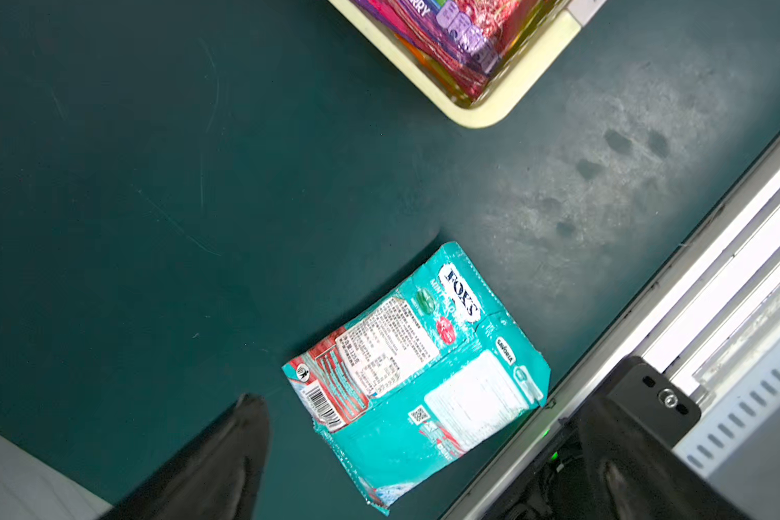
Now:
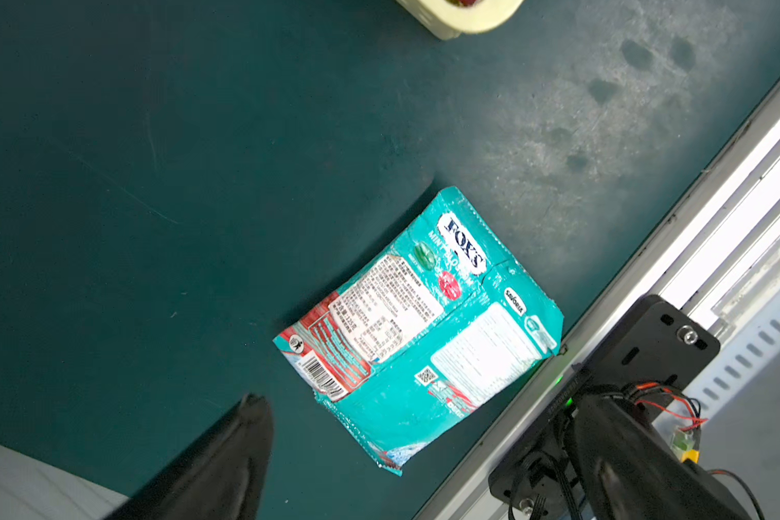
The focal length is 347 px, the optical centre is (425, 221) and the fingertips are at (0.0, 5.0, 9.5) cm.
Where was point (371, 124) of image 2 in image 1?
[387, 182]
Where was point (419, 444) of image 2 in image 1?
[408, 484]
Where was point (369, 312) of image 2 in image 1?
[372, 348]
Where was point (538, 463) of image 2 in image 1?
[523, 517]
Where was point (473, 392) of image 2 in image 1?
[462, 435]
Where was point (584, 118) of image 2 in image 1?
[572, 191]
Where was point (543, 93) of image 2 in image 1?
[537, 168]
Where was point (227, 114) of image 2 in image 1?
[267, 165]
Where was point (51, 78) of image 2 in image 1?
[129, 126]
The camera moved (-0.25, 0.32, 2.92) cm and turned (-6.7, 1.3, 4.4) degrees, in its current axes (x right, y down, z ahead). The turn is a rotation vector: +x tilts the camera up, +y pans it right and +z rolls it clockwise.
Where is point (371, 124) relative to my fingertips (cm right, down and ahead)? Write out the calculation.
Match in image 1: (387, 182)
Lens distortion: small, but non-square pixels can throw off triangulation
Depth ≈ 20.9 cm
Right of the camera ≈ -3.3 cm
Down from the camera ≈ -5.5 cm
From the fingertips = (right, down, depth) − fingertips = (-3.3, -5.5, 20.9) − (0.0, 5.0, 9.5) = (-3.3, -10.5, 11.4) cm
Would closing now pinch that exact spot? no
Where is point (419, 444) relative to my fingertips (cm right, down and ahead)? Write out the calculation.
Match in image 1: (408, 484)
Lens distortion: small, but non-square pixels can throw off triangulation
Depth ≈ 24.9 cm
Right of the camera ≈ -0.4 cm
Down from the camera ≈ 15.0 cm
From the fingertips = (right, down, depth) − fingertips = (-0.4, 15.0, 24.9) − (0.0, 5.0, 9.5) = (-0.4, 10.0, 15.4) cm
Would closing now pinch that exact spot? no
